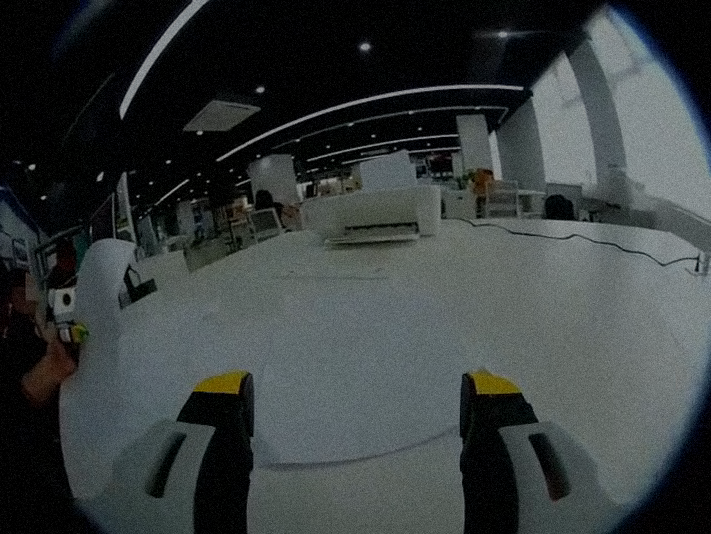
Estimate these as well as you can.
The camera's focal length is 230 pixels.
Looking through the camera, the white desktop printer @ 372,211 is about 698 millimeters away.
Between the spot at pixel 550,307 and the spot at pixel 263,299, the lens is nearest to the spot at pixel 550,307.
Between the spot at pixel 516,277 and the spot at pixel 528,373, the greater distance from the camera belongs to the spot at pixel 516,277.
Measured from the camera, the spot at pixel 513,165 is 4164 millimeters away.
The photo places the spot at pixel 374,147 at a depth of 5258 millimeters.
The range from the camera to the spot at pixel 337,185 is 5411 millimeters.
